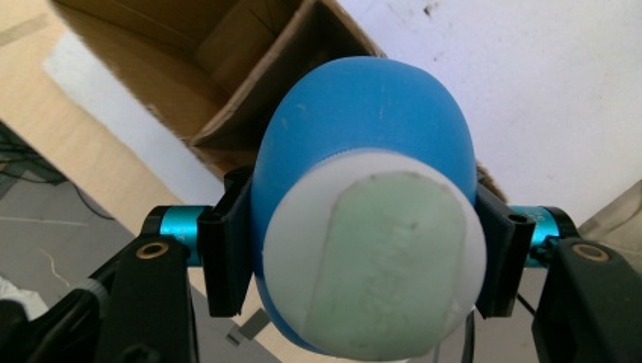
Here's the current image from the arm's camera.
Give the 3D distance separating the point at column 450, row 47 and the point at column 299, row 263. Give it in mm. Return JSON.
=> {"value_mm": 295}
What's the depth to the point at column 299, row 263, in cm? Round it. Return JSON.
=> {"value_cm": 6}
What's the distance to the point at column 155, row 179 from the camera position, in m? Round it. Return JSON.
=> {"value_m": 0.35}
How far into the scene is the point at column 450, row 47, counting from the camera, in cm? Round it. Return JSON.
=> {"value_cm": 29}
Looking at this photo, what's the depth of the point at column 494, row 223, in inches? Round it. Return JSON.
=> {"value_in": 3}
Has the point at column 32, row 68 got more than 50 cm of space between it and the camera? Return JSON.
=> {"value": false}
